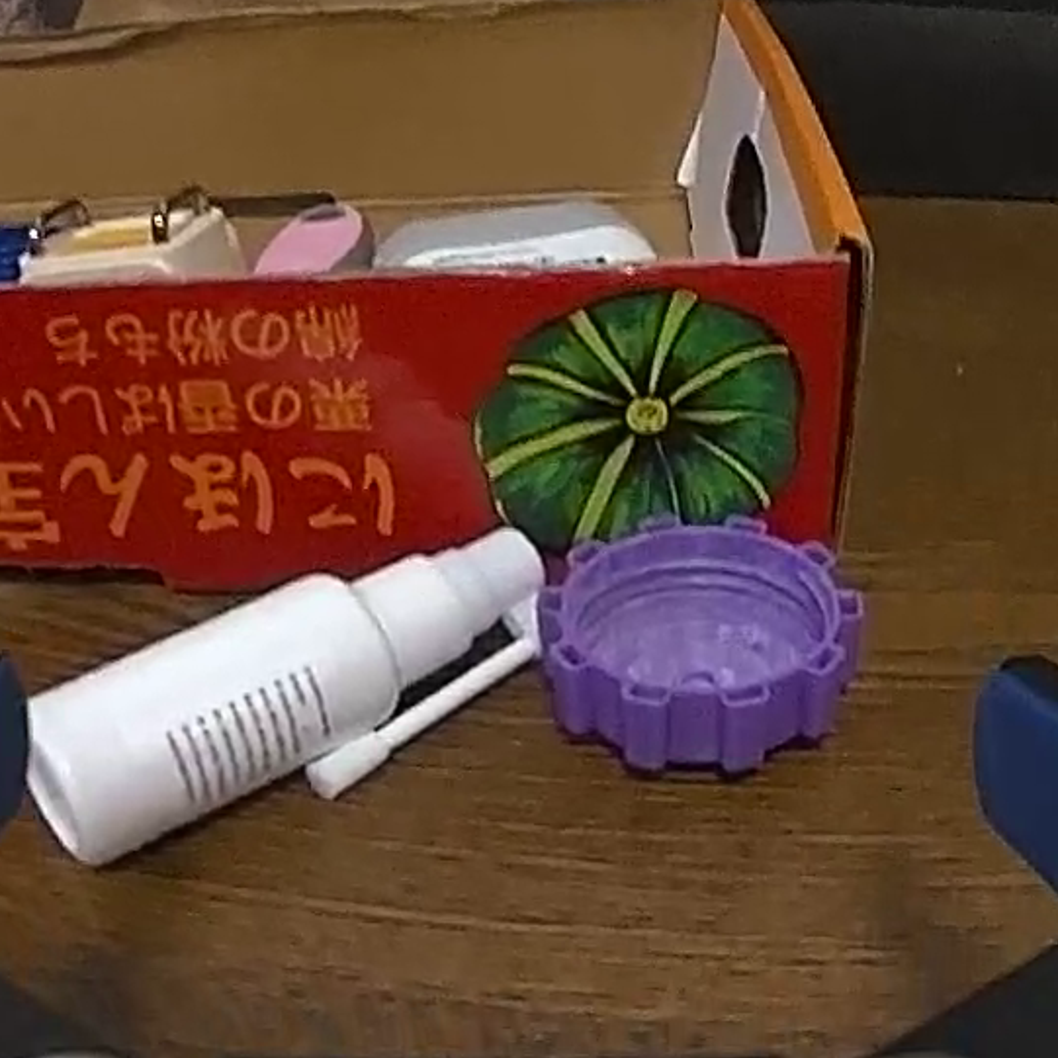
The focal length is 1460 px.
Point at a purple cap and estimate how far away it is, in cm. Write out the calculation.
Location: (701, 642)
Endpoints: (540, 648), (861, 648)
Span in pixels = 861 − 540 = 321 px
Actual span ≈ 5.3 cm
Depth = focal length × actual span ÷ span in pixels = 1460 × 5.3 ÷ 321 = 24.1 cm
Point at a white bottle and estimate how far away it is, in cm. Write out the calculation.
Location: (288, 703)
Endpoints: (252, 601), (321, 759)
Span in pixels = √((321 − 252)² + (759 − 601)²) = 172 px
Actual span ≈ 2.9 cm
Depth = focal length × actual span ÷ span in pixels = 1460 × 2.9 ÷ 172 = 24.6 cm
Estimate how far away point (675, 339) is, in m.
0.257
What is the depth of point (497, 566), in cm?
26.2
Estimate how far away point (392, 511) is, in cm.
27.7
